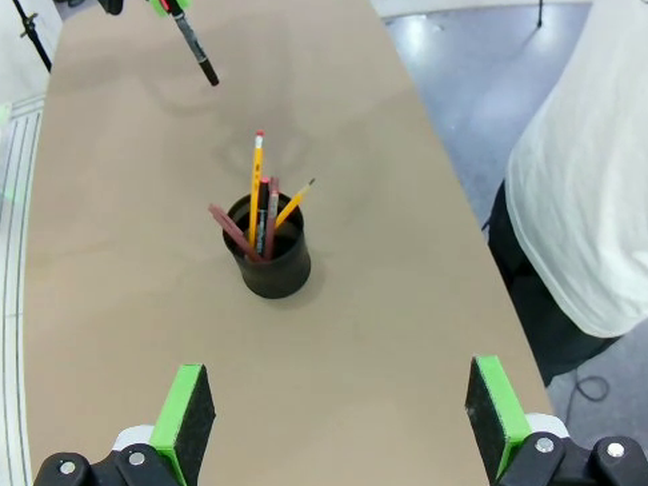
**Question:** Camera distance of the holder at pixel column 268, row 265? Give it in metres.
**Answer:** 0.474 metres

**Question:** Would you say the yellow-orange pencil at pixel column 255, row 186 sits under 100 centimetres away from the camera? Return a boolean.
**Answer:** True

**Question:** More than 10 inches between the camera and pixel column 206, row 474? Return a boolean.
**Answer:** True

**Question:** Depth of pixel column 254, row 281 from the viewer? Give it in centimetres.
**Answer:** 52.0 centimetres

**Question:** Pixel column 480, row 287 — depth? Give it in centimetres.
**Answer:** 54.0 centimetres

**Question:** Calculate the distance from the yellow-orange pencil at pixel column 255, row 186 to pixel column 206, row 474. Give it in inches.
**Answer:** 12.0 inches

